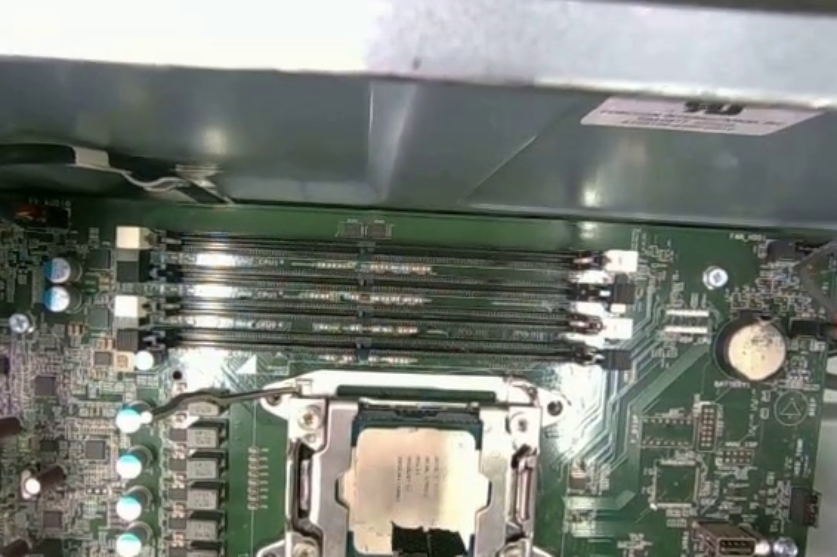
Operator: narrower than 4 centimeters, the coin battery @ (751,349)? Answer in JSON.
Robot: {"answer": true}
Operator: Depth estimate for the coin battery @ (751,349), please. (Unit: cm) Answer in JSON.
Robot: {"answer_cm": 19.6}
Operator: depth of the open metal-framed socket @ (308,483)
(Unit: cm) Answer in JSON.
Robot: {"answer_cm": 19.3}
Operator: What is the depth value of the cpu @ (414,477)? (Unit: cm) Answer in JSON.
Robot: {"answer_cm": 19.2}
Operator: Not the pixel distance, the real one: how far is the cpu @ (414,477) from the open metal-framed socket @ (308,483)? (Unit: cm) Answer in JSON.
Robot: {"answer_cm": 3.5}
